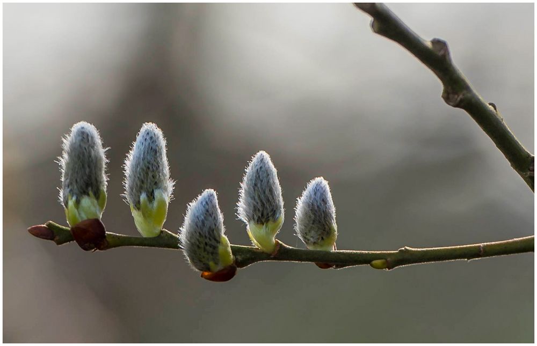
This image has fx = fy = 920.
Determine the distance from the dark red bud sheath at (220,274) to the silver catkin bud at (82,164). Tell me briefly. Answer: Around 1.5 inches, point to point.
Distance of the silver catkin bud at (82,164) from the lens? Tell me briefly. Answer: Roughly 7.6 inches from the viewpoint.
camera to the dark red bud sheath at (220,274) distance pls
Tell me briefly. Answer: 7.6 inches, roughly.
